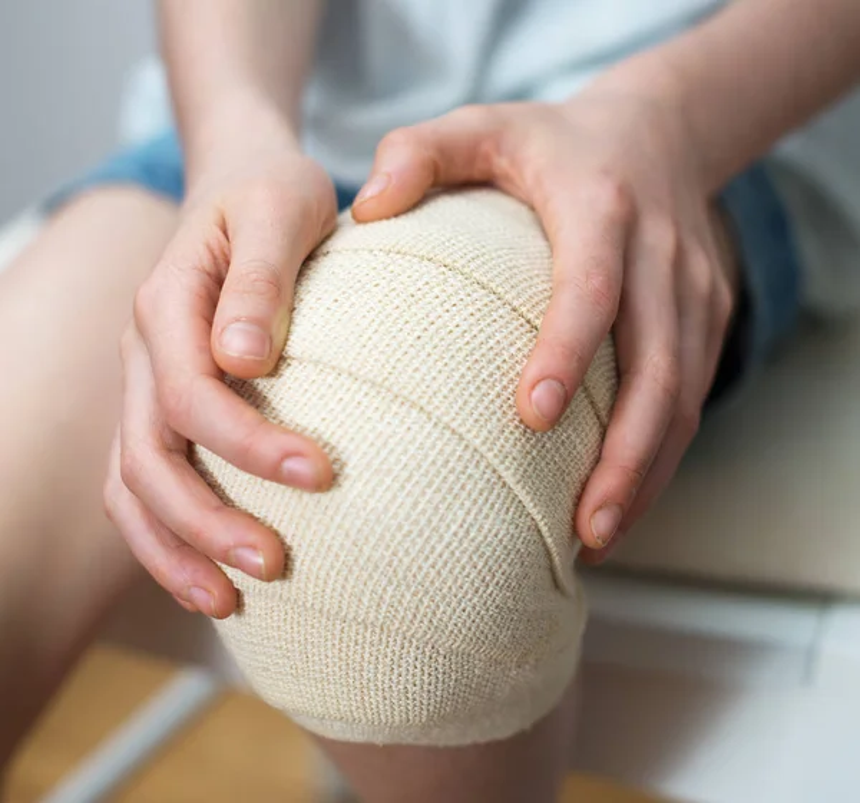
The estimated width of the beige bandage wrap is 123 mm.
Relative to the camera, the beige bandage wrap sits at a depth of 509 mm.
